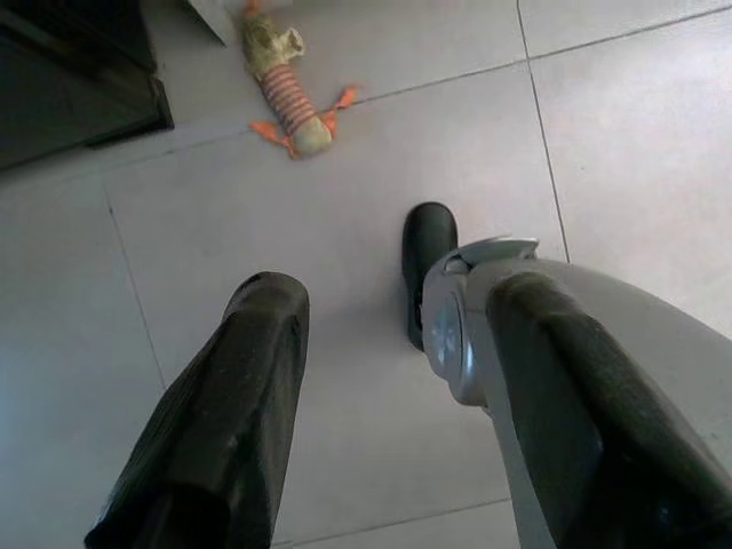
Prompt: What depth does the camera see the spot at (265, 326) at, in millimetres? Just the number.
Response: 74

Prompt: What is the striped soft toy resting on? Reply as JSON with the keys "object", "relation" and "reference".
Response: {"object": "striped soft toy", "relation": "on", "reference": "tiled floor"}

Prompt: Is the spot at (408, 421) less than 260 millimeters away from where the picture was taken?
Response: no

Prompt: how far away is the toy at (288, 92) from the camera in this shot
Measure in millimetres. Just the number.
Response: 557

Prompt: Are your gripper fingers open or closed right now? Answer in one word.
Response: Open

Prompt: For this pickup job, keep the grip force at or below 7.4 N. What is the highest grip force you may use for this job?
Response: The highest grip force I may use is 7.4 N.

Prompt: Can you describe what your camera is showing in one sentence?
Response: Two black gripper fingers reach over a grey tiled floor, with a striped soft toy with orange ends lying near a dark piece of furniture and a grey device with a black rounded part on the right.

